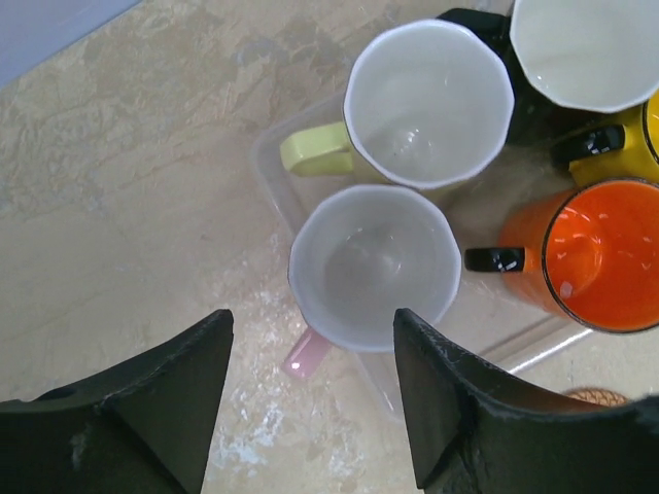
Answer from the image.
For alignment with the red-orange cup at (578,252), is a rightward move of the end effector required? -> Yes.
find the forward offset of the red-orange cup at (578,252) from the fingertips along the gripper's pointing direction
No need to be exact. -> 11 centimetres.
